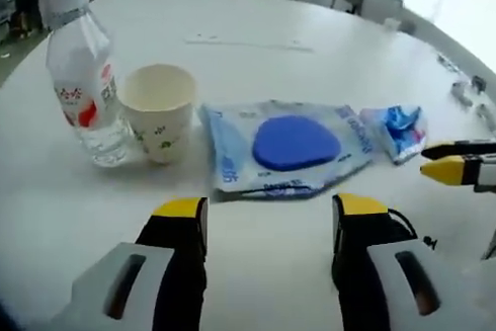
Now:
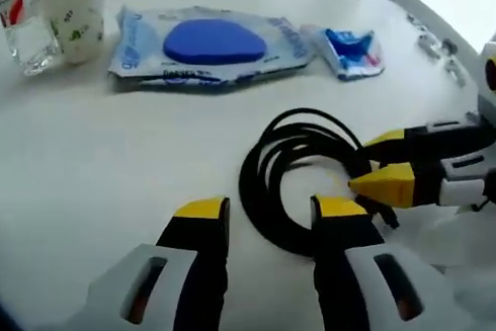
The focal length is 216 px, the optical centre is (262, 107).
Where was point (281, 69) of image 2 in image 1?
[355, 169]
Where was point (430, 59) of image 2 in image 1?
[463, 107]
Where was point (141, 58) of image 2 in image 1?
[236, 167]
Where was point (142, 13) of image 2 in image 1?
[222, 110]
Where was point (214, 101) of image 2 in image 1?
[306, 207]
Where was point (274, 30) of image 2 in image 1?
[344, 124]
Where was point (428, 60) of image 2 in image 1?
[461, 108]
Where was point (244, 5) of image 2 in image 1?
[307, 87]
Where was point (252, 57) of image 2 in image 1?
[330, 158]
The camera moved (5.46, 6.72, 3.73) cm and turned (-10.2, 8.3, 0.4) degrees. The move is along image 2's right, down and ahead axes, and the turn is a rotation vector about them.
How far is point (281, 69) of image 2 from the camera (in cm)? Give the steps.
Match in image 1: (355, 169)
Lens distortion: too large to triangulate
Estimated depth ≈ 21.6 cm
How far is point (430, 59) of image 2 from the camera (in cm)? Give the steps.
Match in image 1: (463, 107)
Lens distortion: too large to triangulate
Estimated depth ≈ 59.0 cm
